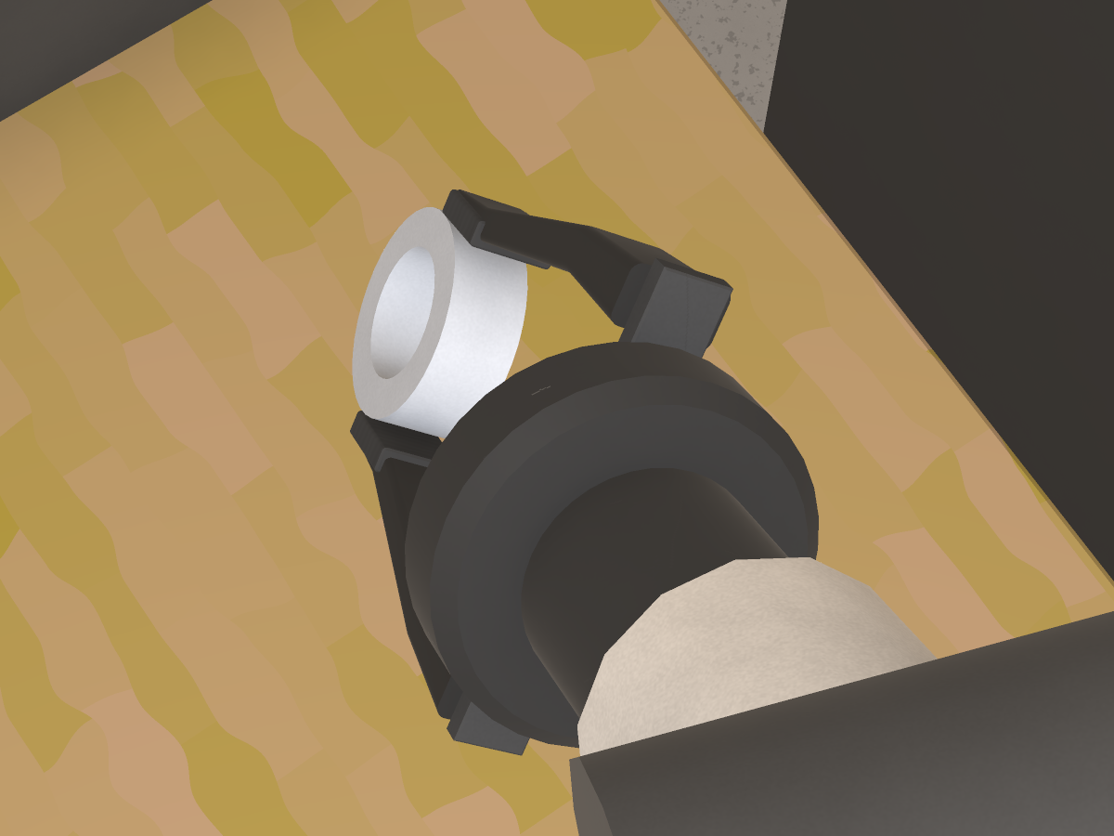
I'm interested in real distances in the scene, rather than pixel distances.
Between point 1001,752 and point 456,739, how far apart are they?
189 mm

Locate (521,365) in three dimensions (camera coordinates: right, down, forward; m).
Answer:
(-0.012, -0.017, 0.924)

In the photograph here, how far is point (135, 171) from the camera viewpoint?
94.7 cm

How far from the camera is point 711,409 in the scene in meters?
0.542

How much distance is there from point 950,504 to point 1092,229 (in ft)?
1.007

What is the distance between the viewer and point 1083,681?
0.424 meters

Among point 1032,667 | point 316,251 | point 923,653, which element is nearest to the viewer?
point 1032,667

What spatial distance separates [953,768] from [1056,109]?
2.511 feet

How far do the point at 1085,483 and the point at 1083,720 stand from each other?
36.89 inches

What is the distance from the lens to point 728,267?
0.937 meters

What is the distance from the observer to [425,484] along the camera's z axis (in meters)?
0.549

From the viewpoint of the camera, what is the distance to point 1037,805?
410mm

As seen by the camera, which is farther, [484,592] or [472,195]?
[472,195]

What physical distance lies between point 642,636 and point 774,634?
0.027m

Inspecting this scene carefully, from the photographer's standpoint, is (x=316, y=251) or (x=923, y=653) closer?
(x=923, y=653)

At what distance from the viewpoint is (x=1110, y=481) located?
131.2 centimetres

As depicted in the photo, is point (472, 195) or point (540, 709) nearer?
point (540, 709)

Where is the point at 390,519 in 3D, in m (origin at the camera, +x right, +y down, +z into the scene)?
(-0.037, 0.023, 0.637)

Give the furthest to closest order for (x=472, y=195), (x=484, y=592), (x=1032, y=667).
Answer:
(x=472, y=195), (x=484, y=592), (x=1032, y=667)

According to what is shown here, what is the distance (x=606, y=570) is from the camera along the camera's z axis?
515 millimetres

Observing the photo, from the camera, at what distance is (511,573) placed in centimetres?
54.2

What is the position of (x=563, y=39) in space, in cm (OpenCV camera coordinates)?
(0.2, -12.9, 96.7)

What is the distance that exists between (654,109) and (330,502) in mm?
177
